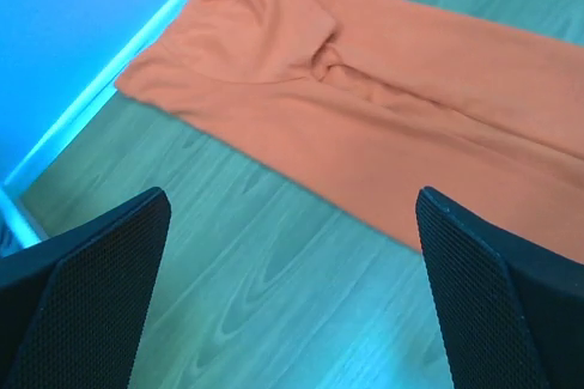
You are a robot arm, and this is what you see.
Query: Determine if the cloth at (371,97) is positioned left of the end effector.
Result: no
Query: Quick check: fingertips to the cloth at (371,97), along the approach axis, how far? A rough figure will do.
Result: 0.24 m
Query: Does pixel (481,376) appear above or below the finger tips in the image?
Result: below
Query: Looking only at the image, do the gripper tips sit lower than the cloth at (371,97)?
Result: yes
